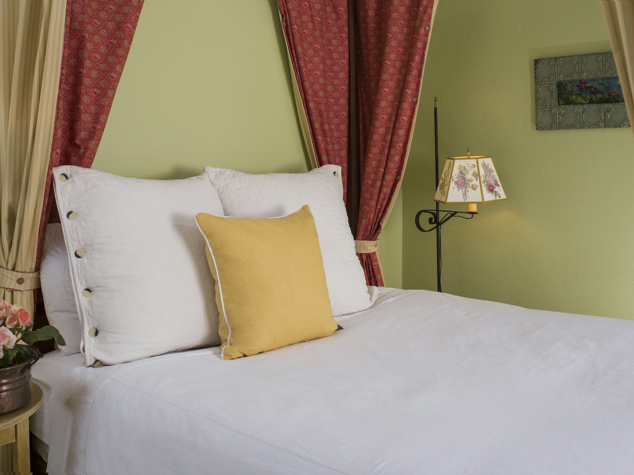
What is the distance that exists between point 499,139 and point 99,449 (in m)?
2.56

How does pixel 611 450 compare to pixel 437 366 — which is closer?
pixel 611 450

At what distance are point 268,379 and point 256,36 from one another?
180 cm

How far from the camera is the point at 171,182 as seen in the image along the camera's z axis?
6.05ft

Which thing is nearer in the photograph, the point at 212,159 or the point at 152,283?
the point at 152,283

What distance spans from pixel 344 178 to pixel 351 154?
0.67ft

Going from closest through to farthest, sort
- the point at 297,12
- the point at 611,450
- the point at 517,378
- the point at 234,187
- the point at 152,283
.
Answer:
the point at 611,450, the point at 517,378, the point at 152,283, the point at 234,187, the point at 297,12

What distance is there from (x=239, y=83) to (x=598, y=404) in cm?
199

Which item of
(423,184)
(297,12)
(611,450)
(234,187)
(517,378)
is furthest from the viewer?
(423,184)

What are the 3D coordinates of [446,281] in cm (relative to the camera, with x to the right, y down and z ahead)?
(82, 28, 338)

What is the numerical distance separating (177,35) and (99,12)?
422 mm

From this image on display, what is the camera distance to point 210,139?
94.2 inches

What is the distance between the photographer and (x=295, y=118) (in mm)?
2794

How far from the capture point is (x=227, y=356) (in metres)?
1.59

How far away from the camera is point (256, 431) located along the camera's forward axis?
1.14 m

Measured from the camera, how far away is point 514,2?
290 centimetres

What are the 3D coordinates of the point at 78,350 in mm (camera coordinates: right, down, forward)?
(-763, 363, 1692)

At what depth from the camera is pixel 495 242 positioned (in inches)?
123

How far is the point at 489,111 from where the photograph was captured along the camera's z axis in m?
3.06

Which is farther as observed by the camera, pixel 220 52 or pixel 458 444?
pixel 220 52

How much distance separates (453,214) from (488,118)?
0.60 m

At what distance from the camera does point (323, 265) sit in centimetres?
191

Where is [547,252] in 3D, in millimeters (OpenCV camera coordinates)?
(1280, 83, 2958)
